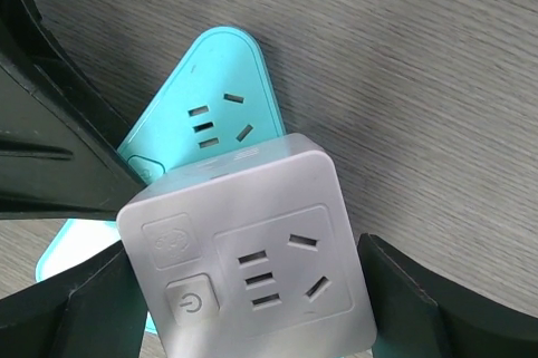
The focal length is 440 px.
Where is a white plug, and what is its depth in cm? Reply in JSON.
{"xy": [239, 242], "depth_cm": 11.3}
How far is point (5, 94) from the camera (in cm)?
14.2
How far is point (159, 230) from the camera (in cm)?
11.3
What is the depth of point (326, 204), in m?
0.111
